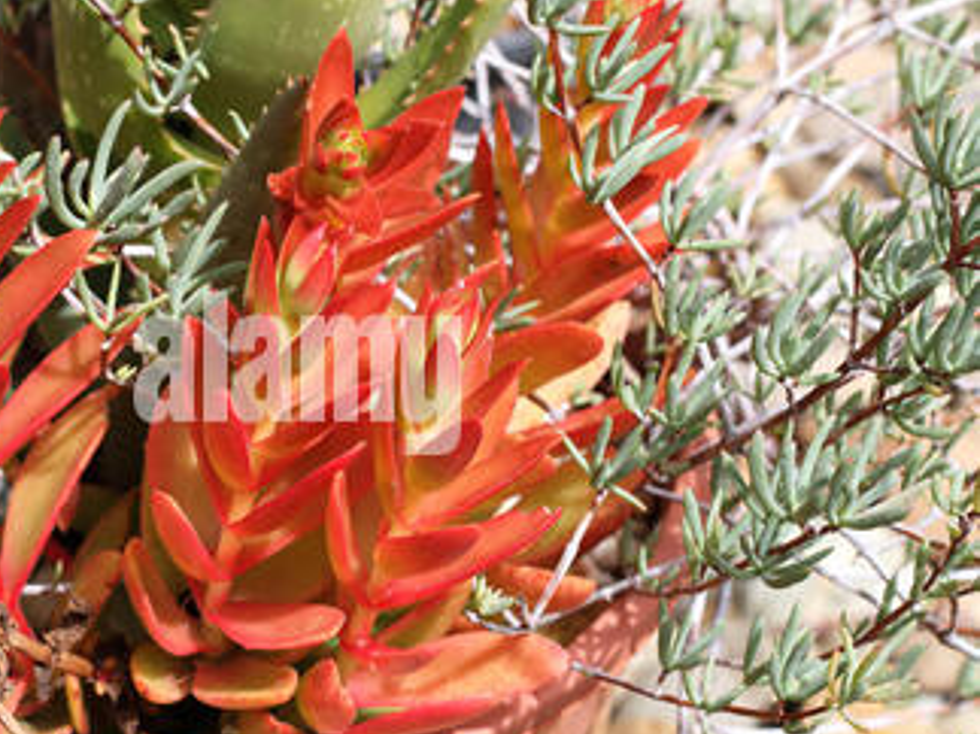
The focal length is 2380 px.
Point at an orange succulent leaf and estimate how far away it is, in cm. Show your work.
Pixel: (456, 668)
Opposite edges: (347, 683), (565, 656)
Size in the image = sqrt((565 - 347)^2 + (683 - 656)^2) = 220 px
True size: about 5.6 cm
Depth = focal length * true size / size in the image = 2380 * 5.6 / 220 = 60.6 cm
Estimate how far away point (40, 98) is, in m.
0.686
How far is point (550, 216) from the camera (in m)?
0.602
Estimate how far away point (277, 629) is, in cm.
56.6
